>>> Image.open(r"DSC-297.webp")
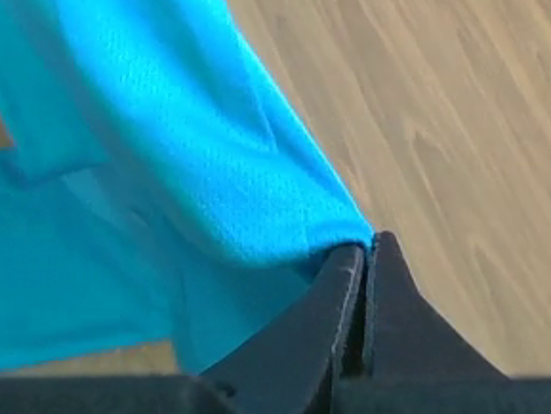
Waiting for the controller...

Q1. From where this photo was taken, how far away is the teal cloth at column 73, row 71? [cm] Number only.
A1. 15.4

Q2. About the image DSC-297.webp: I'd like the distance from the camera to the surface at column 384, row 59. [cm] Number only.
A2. 65.3

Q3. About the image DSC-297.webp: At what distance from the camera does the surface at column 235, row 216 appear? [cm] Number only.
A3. 14.4

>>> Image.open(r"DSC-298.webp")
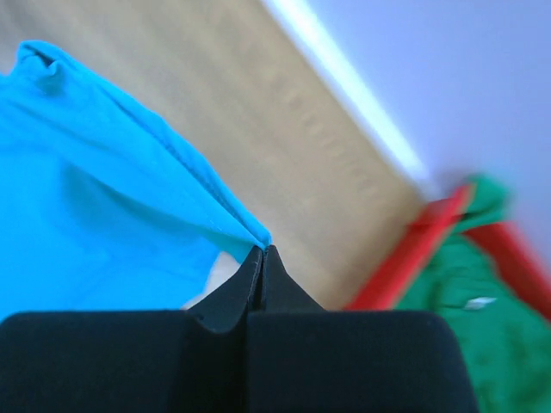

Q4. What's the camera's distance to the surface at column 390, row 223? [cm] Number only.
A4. 45.8

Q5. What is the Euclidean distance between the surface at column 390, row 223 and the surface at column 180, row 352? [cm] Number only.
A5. 45.2

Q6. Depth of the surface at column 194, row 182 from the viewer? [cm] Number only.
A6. 13.3

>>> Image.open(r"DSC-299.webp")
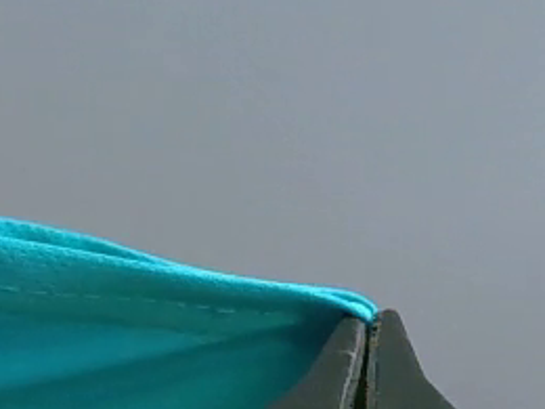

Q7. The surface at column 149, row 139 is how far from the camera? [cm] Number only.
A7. 65.8

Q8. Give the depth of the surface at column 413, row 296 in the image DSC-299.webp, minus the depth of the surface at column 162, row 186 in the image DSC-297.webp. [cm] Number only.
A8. 49.5

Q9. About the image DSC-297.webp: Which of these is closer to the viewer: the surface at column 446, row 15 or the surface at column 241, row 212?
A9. surface at column 241, row 212

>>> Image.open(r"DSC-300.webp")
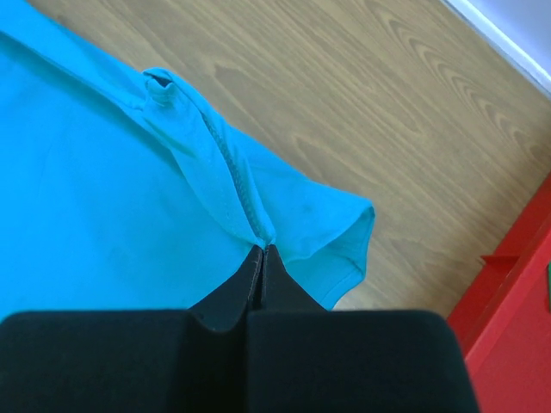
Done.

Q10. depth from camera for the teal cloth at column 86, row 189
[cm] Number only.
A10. 30.0

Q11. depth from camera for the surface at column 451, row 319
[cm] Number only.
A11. 31.1

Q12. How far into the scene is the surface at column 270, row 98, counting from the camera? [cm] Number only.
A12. 33.3

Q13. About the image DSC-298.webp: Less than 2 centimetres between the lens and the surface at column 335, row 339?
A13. no

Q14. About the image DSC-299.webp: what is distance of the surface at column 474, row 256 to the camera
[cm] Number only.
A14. 61.9

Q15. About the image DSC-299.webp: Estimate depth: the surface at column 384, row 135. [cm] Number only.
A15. 60.7

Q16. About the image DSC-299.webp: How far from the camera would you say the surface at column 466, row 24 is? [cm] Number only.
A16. 56.6

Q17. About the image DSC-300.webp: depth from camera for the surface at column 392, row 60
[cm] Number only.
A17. 35.3

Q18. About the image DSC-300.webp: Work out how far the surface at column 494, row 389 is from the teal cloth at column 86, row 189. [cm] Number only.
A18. 41.8

